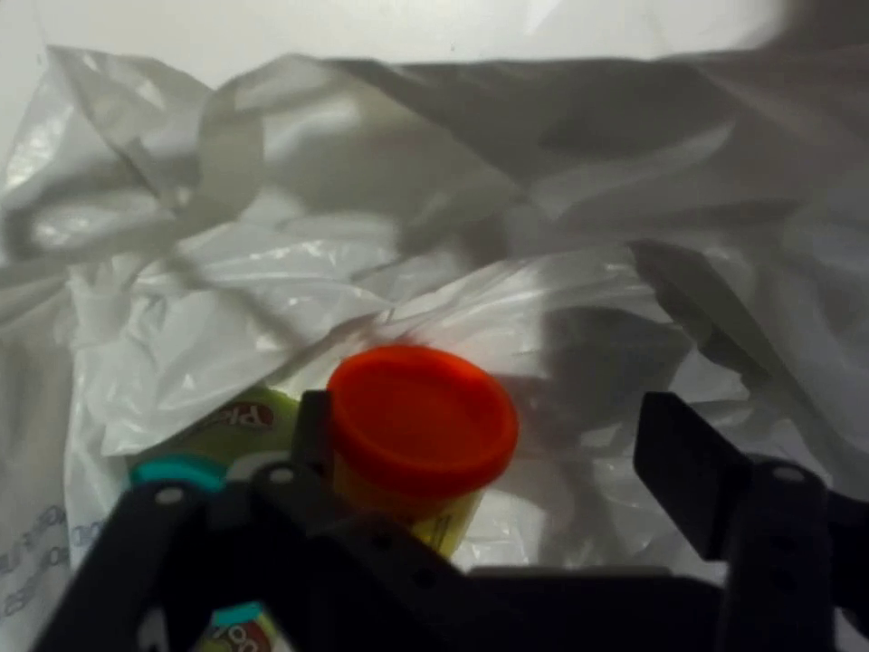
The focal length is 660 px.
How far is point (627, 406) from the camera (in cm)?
18.2
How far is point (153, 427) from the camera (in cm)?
15.2
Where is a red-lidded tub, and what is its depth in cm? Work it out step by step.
Location: (423, 426)
Opposite edges: (326, 384), (493, 480)
Apparent size = sqrt((493 - 326)^2 + (480 - 384)^2) = 193 px
Actual size: about 4.7 cm
Depth = focal length * actual size / apparent size = 660 * 4.7 / 193 = 16.1 cm
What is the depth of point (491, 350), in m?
0.18
